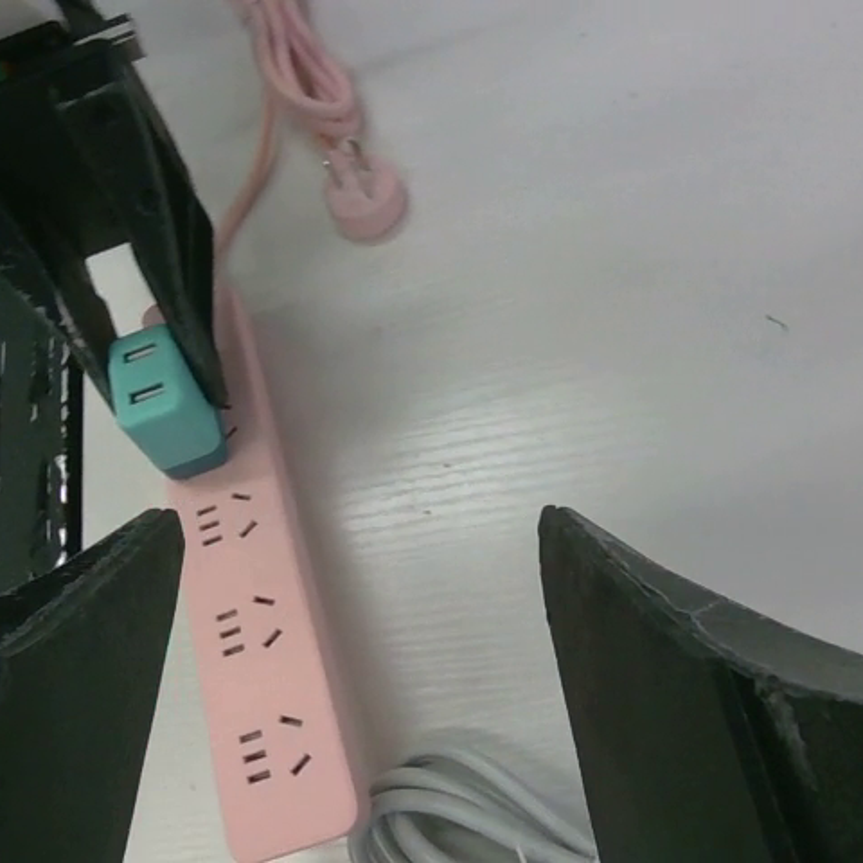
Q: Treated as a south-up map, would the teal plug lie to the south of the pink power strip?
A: yes
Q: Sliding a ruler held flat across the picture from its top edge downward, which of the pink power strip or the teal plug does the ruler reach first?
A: the teal plug
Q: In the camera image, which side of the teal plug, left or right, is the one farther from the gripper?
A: left
